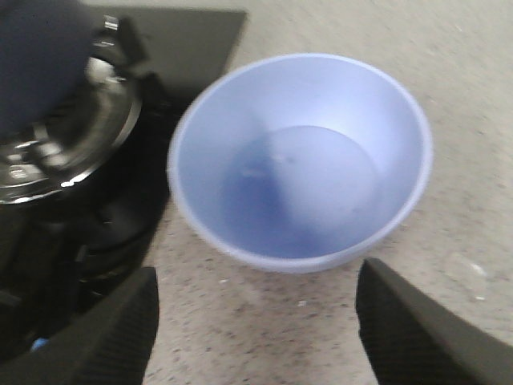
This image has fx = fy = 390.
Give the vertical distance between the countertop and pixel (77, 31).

about 94 mm

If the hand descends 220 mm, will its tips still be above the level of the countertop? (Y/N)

N

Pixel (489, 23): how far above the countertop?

about 0 mm

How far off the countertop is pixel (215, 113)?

about 59 mm

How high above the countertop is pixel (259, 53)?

about 0 mm

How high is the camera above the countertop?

about 256 mm

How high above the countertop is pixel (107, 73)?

about 17 mm

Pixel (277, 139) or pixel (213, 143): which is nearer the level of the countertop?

pixel (277, 139)

